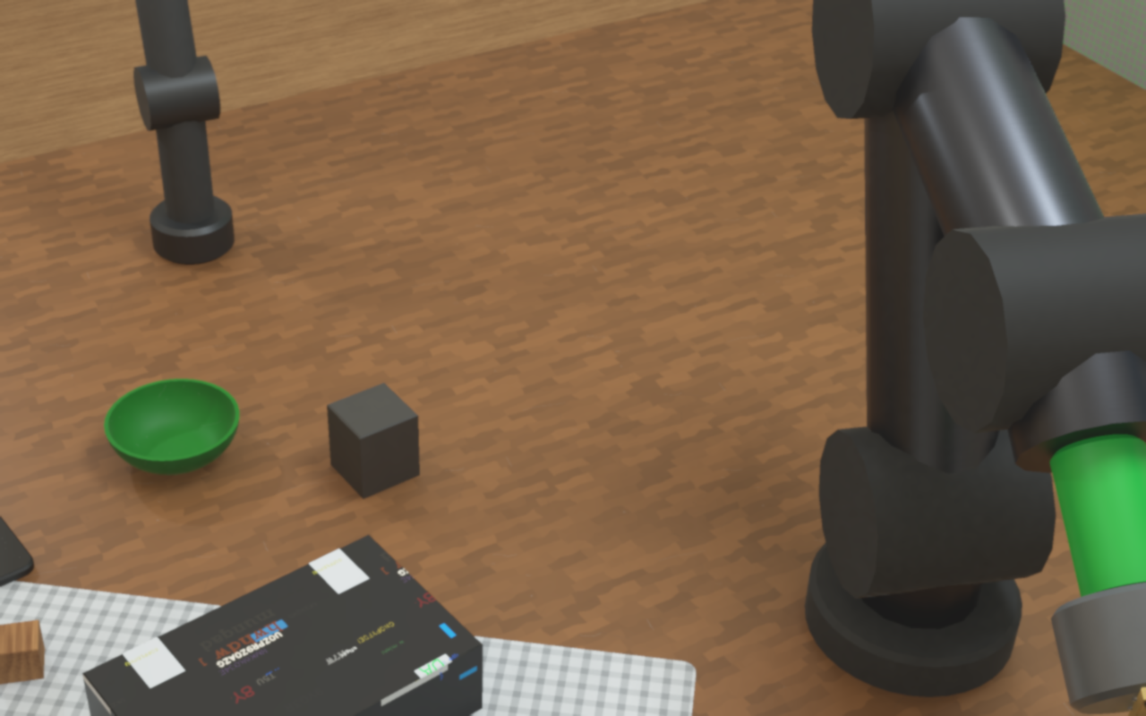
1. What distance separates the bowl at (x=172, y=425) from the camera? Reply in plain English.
In camera coordinates, the bowl at (x=172, y=425) has a depth of 127.6 cm.
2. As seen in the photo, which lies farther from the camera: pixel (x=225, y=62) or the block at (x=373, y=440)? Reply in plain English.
Between pixel (x=225, y=62) and the block at (x=373, y=440), the greater distance from the camera belongs to pixel (x=225, y=62).
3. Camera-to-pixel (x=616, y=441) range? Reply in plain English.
The camera depth at pixel (x=616, y=441) is 128.6 cm.
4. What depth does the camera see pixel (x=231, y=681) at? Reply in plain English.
Pixel (x=231, y=681) lies at roughly 100.2 cm from the camera.
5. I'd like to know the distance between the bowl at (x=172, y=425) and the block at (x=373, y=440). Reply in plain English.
Straight-line distance, the bowl at (x=172, y=425) to the block at (x=373, y=440): 17.7 cm.
